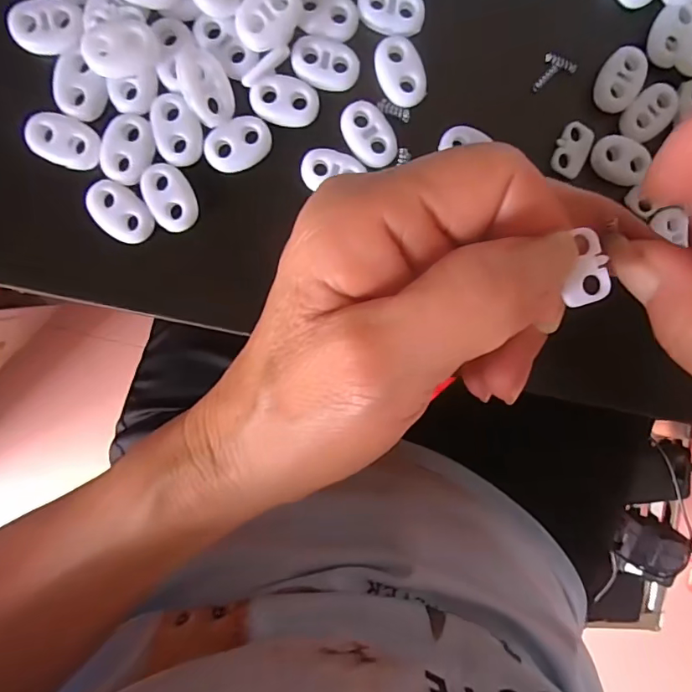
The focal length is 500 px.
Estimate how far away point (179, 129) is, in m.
0.163
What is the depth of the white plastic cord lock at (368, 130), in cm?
17.0
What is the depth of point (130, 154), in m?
0.160
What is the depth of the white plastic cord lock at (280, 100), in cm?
16.7
